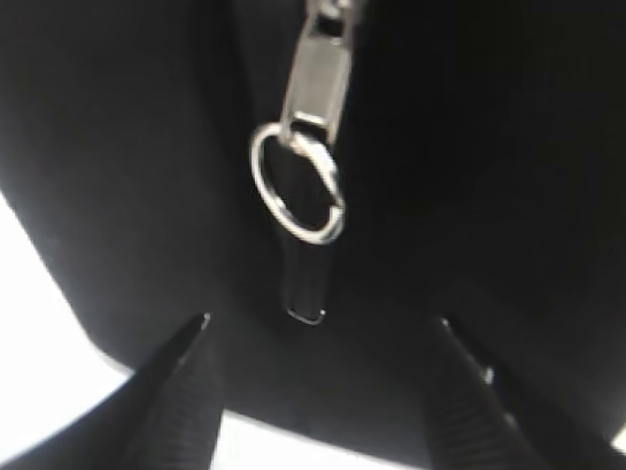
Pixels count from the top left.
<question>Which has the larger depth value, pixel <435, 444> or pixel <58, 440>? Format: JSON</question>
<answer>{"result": "pixel <435, 444>"}</answer>
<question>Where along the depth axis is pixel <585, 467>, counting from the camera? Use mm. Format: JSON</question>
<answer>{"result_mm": 69}</answer>
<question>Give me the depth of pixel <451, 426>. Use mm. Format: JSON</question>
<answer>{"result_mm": 99}</answer>
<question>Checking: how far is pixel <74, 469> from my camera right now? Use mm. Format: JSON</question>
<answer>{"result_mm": 68}</answer>
